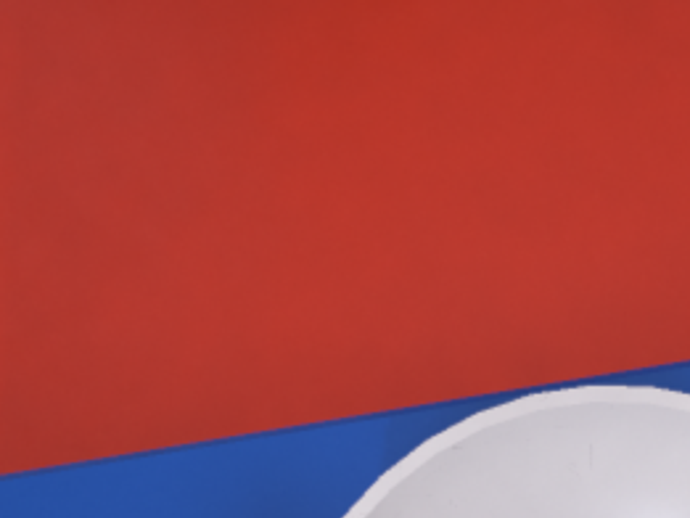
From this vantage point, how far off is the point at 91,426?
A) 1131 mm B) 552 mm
A) 1131 mm
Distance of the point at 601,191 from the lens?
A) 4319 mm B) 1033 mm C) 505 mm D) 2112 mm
B) 1033 mm
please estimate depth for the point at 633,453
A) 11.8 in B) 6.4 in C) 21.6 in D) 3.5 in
B) 6.4 in
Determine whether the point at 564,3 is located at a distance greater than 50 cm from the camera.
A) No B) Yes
B) Yes
